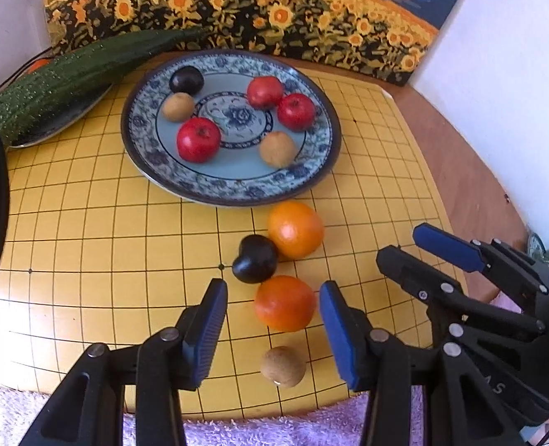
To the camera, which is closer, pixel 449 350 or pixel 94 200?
pixel 449 350

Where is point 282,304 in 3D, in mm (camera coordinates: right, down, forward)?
(4, 41, 124)

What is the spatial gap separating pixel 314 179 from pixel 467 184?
0.260 metres

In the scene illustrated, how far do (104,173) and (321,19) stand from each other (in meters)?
0.273

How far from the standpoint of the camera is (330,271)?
16.8cm

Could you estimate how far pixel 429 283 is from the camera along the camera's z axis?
0.108m

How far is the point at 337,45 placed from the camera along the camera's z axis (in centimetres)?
25.1

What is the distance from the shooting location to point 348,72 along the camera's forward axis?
0.288 m

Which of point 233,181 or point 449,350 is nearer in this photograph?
point 449,350

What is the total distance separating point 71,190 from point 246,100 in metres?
0.162

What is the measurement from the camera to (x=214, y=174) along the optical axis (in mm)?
166

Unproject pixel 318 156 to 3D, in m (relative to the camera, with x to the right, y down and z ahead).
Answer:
(0.033, -0.051, 0.188)

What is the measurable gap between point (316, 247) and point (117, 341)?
0.133 m

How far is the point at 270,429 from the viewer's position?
10.6 centimetres

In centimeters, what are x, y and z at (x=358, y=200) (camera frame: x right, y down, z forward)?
(6.8, -1.8, 19.7)

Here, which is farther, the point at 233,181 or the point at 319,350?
the point at 233,181

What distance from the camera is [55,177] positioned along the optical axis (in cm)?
13.9

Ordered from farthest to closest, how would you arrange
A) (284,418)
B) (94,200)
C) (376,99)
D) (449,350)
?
(376,99) → (94,200) → (284,418) → (449,350)

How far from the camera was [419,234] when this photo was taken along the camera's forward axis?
160mm

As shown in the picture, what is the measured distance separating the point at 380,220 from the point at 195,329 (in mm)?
168

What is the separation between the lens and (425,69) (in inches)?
11.61

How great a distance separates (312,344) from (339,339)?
0.239 feet

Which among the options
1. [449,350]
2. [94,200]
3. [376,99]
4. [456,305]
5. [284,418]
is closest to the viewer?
[449,350]
